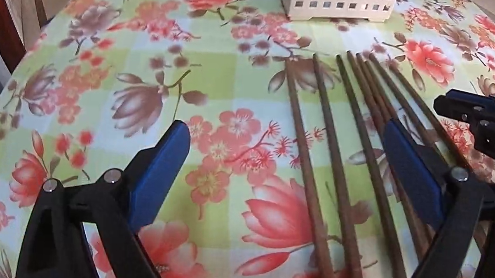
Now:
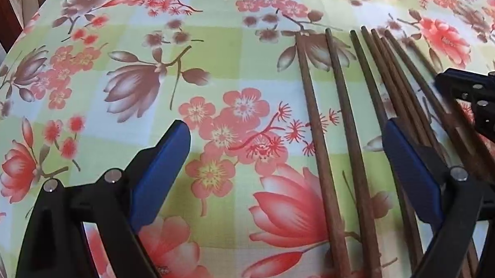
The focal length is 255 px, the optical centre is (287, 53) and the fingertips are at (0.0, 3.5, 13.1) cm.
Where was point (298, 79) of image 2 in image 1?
[286, 100]
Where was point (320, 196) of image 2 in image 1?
[305, 204]
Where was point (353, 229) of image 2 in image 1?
[335, 233]
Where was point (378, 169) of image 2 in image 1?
[359, 180]
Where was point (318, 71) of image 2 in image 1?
[305, 92]
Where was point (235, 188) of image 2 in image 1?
[229, 196]
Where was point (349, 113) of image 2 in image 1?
[333, 130]
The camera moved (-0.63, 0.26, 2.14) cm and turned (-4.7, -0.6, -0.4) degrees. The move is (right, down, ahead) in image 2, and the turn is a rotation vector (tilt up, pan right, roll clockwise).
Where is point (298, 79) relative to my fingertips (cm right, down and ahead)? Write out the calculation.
Match in image 1: (286, 100)
Lens distortion: too large to triangulate
Depth ≈ 18.7 cm
Right of the camera = (x − centre x) × depth / focal length = (298 − 287) × 18.7 / 255 = 0.8 cm
Down from the camera = (y − centre y) × depth / focal length = (79 − 53) × 18.7 / 255 = 1.9 cm
Offset = (right, down, depth) − fingertips = (0.8, 1.9, 18.7) − (0.0, 3.5, 13.1) = (0.8, -1.6, 5.6) cm
If I closed now, would that point be between the fingertips? no
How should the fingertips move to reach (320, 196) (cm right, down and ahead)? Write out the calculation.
Match in image 1: (305, 204)
Lens distortion: too large to triangulate
Depth ≈ 12.8 cm
Right of the camera ≈ 1.9 cm
Down from the camera ≈ 8.1 cm
Offset = (right, down, depth) − fingertips = (1.9, 8.1, 12.8) − (0.0, 3.5, 13.1) = (1.9, 4.6, -0.3) cm
If I closed now, would that point be between the fingertips? no
